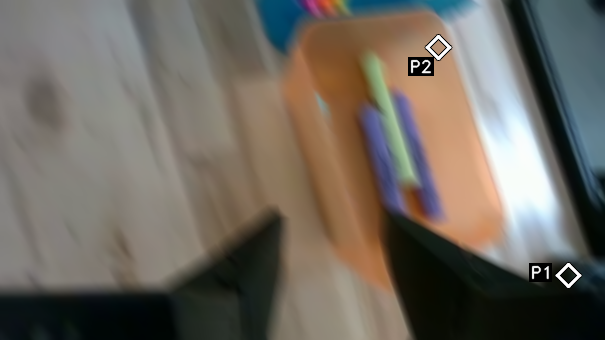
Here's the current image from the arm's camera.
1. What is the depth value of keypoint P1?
32.0 cm
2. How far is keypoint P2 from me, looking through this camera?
24.7 cm
